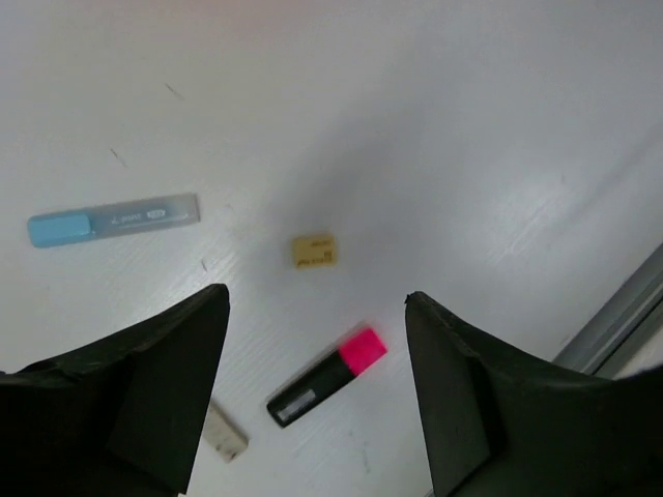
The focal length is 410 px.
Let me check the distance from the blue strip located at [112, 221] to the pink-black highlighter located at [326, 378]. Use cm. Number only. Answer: 19.8
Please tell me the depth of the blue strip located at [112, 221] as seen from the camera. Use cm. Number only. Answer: 29.3
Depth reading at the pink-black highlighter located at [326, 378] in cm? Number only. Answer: 31.7
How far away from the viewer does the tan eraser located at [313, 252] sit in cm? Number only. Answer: 31.2
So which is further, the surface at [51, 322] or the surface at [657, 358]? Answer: surface at [657, 358]
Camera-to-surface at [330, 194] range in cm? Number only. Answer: 32.3
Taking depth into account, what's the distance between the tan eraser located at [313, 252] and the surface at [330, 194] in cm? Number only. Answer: 4.9
